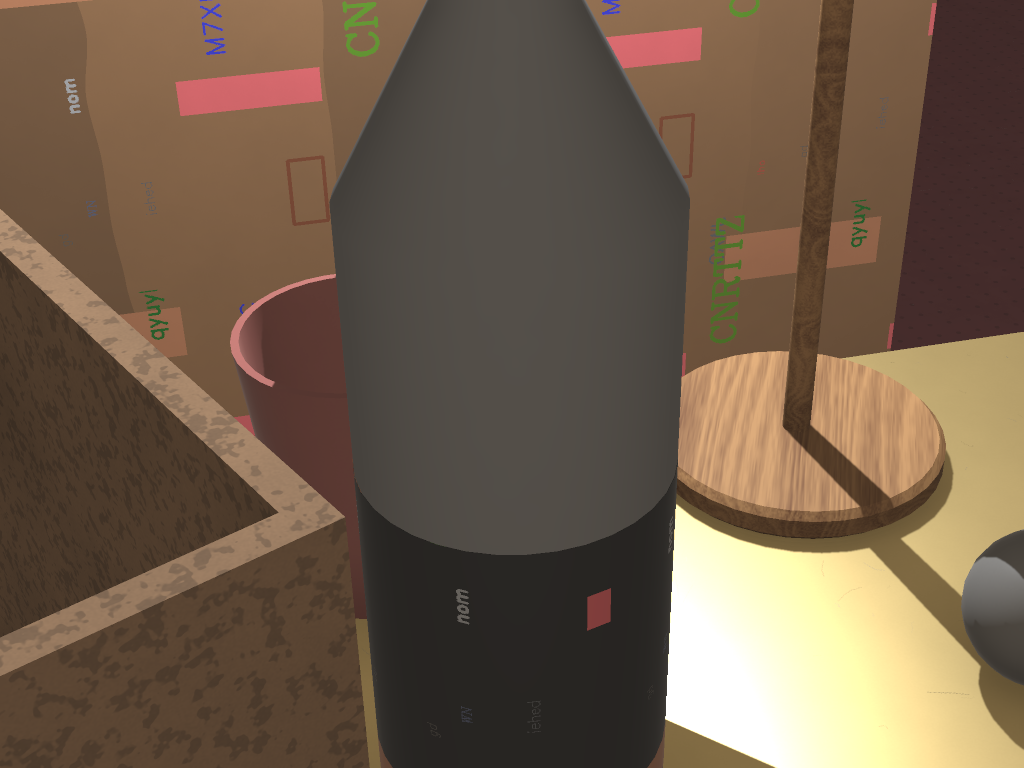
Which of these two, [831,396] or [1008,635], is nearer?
[1008,635]

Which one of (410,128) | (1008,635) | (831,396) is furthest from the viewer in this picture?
(831,396)

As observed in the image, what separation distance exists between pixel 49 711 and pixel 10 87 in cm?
75.4

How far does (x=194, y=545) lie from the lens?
0.351 metres

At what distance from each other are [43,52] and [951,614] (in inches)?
25.12

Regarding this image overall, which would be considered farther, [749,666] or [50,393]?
[749,666]

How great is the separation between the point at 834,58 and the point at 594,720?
0.280 m

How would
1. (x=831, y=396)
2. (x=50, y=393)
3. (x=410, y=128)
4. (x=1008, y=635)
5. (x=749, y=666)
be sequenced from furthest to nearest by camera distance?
1. (x=831, y=396)
2. (x=749, y=666)
3. (x=1008, y=635)
4. (x=50, y=393)
5. (x=410, y=128)

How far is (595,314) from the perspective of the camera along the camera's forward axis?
0.359 m

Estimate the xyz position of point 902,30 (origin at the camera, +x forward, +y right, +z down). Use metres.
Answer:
(1.075, 0.266, -0.241)

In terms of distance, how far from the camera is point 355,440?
40.7cm

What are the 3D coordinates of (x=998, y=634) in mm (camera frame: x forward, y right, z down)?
(543, 167, 86)

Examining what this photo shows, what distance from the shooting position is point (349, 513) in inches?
22.34

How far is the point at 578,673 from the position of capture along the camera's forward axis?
418 millimetres

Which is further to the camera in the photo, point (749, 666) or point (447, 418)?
point (749, 666)

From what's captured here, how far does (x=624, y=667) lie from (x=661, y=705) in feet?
0.129

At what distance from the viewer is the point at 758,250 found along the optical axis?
1.144 m

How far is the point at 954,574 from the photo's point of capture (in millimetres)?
619

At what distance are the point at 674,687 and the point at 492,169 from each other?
0.280 m

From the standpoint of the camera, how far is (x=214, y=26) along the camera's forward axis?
96.5 centimetres

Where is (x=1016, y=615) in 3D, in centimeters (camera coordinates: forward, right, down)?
(53.7, 17.2, 7.9)

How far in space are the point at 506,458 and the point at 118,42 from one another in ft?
2.188

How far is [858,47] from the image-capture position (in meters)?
1.074
